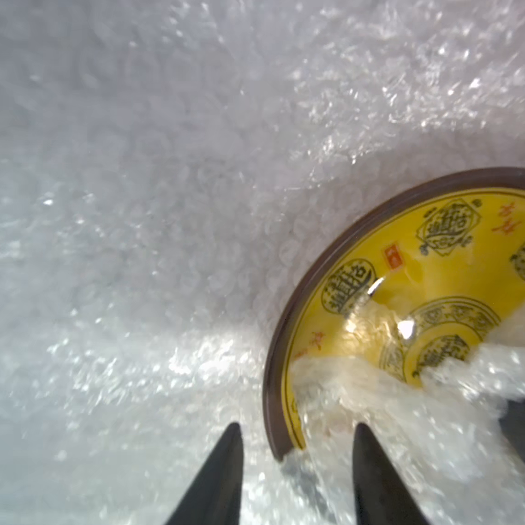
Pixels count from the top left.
[request] From the camera's view, compared with the bubble wrap at 125,154, is the yellow plate at 405,295 right or left?
Options: left | right
[reply] right
[request] Does the yellow plate at 405,295 need to move down or up in the image so that it reaches the bubble wrap at 125,154?
Options: down | up
[reply] up
